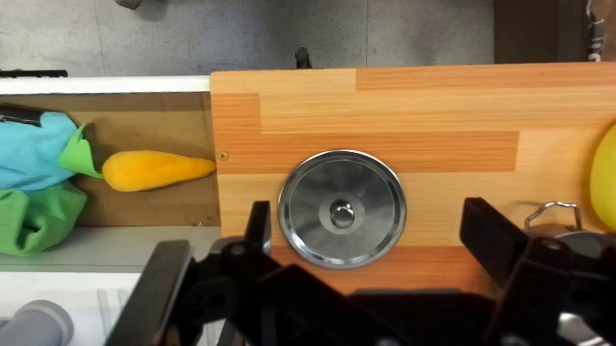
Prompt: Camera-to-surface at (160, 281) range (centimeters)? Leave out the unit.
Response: 9.6

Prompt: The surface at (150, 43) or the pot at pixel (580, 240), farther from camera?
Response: surface at (150, 43)

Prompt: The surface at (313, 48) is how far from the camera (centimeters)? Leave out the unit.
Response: 81.1

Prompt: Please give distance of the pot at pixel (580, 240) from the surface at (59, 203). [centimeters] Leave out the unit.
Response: 44.1

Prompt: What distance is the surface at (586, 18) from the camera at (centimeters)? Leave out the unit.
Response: 44.6

